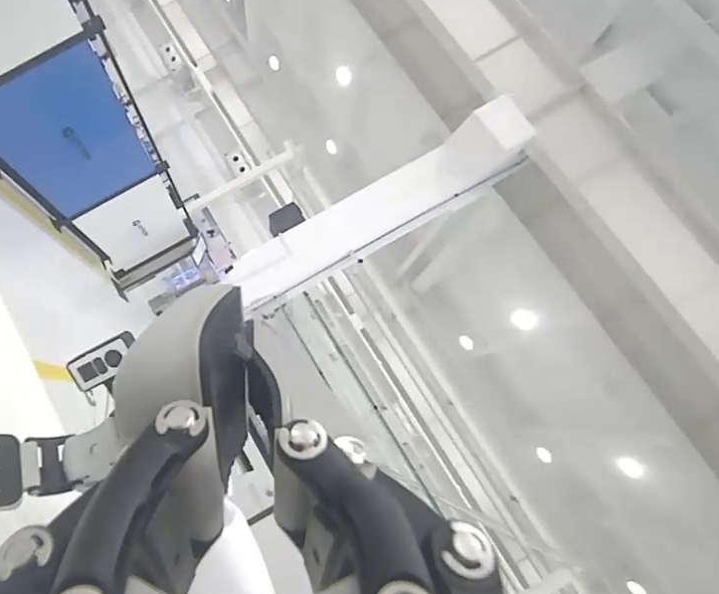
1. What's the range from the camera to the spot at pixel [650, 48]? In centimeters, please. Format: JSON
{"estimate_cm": 279.5}
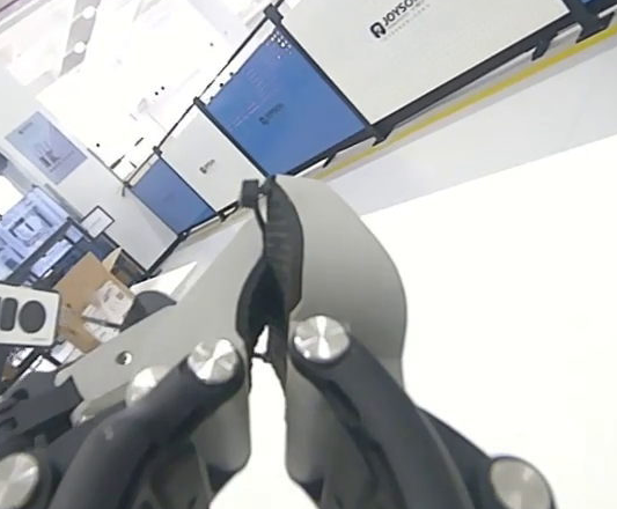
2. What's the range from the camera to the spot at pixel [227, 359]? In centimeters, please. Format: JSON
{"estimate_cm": 8.7}
